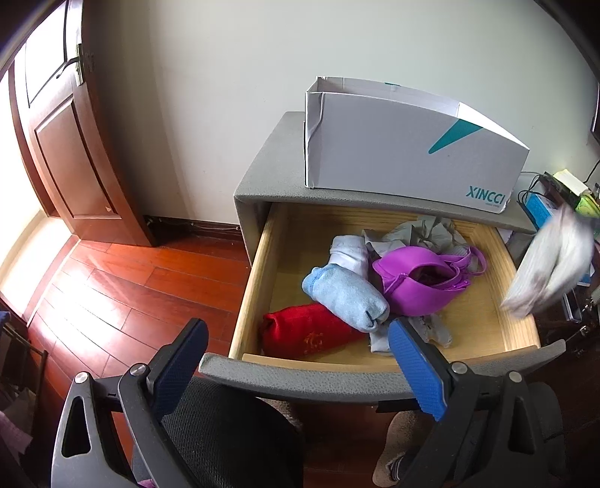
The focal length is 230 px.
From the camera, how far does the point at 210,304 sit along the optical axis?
78.2 centimetres

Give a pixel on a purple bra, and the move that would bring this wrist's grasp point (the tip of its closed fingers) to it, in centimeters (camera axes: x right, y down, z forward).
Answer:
(416, 285), offset (11.7, -0.4, 7.6)

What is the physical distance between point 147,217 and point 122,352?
0.67 m

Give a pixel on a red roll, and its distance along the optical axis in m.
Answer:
[308, 334], 0.235 m

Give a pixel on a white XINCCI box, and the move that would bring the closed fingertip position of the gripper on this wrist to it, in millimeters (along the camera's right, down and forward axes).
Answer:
[405,150], offset (117, -148, 85)

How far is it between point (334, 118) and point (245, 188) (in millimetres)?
134

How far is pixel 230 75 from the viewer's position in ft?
1.63

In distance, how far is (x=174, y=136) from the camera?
658 millimetres

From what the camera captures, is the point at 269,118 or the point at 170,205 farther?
the point at 170,205

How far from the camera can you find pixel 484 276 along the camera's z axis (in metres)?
0.33

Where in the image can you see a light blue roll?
(345, 297)

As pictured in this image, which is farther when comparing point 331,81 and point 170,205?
point 170,205

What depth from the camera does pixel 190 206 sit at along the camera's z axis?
35.01 inches

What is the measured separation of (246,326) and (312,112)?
0.22 metres

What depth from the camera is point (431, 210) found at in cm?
24.8

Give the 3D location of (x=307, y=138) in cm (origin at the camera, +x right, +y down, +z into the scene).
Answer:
(0.8, -11.9, 21.7)

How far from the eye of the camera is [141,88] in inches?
20.19

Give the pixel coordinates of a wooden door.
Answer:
(64, 150)

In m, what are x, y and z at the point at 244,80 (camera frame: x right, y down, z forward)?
(-0.156, -0.496, 0.507)

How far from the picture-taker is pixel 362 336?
26.2cm

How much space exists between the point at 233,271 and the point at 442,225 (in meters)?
0.74

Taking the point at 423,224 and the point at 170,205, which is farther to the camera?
the point at 170,205
